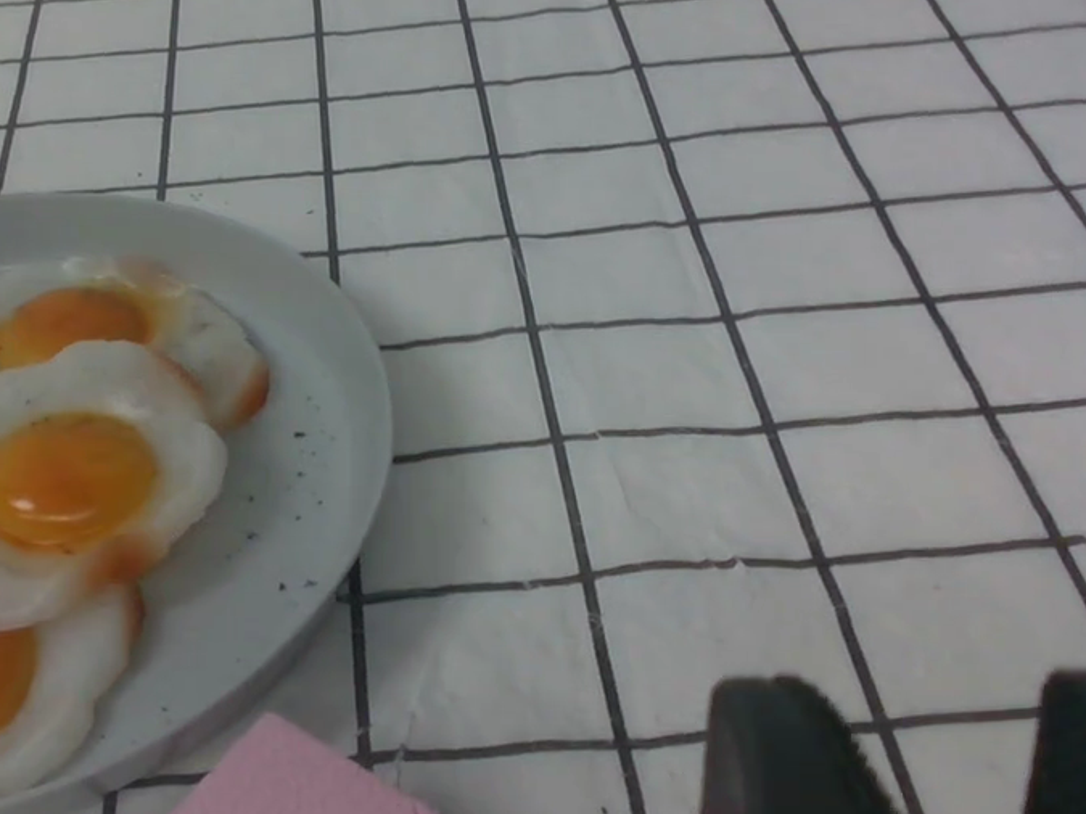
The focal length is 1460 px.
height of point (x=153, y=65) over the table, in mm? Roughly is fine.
0 millimetres.
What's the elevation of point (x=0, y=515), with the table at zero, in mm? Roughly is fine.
18 millimetres.
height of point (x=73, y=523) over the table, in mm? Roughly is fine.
18 millimetres.
